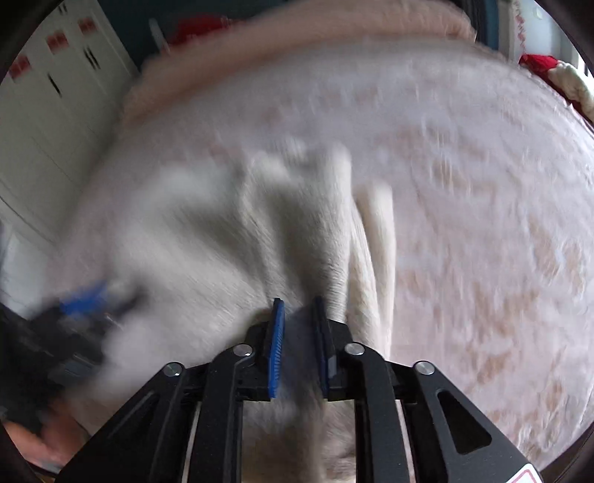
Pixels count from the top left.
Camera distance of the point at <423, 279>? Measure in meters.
0.149 m
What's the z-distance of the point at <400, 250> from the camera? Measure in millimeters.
165 mm
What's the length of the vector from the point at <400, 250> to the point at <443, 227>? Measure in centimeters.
4.6 cm
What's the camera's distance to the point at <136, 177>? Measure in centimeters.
39.3 cm
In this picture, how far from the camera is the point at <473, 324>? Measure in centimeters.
12.0 cm
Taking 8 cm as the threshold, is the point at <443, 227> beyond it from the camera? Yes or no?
yes
